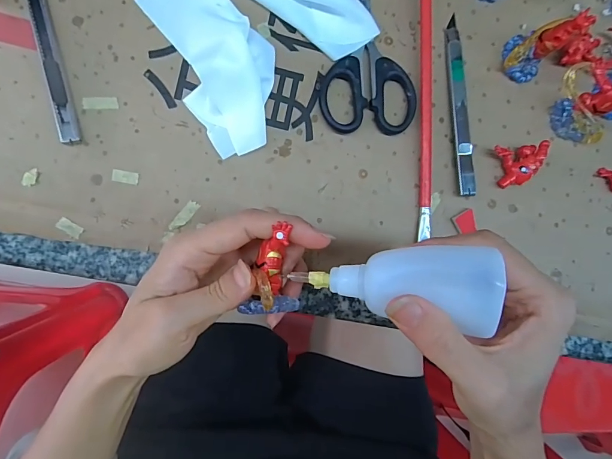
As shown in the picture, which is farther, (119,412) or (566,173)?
(566,173)

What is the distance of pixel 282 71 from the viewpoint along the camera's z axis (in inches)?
10.53

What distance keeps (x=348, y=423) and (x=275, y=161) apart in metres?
0.28

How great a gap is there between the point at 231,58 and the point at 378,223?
5.68 inches

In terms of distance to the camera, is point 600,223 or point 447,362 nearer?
point 447,362

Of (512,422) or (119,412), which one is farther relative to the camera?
(119,412)

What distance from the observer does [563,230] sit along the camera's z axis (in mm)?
294

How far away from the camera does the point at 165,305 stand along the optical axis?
0.635 feet

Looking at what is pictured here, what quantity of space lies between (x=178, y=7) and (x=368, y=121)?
0.15 meters

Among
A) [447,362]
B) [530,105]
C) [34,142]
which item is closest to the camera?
[447,362]

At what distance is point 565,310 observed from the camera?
6.99 inches

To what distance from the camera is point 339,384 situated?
1.308 feet

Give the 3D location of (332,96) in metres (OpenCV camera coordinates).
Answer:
(0.019, -0.094, 0.274)

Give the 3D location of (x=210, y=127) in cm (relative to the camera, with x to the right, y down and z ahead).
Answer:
(-6.3, -6.7, 25.5)

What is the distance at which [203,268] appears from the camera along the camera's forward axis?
209 millimetres

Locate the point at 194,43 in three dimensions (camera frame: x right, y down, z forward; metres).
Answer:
(-0.072, -0.121, 0.250)

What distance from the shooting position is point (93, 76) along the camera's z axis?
0.814ft

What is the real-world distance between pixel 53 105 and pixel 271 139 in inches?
5.34

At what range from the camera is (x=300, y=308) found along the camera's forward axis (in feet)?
0.89

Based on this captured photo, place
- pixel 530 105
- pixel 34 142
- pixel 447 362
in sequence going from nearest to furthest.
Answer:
pixel 447 362
pixel 34 142
pixel 530 105

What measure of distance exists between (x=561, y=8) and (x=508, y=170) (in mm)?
143

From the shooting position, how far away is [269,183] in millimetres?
262
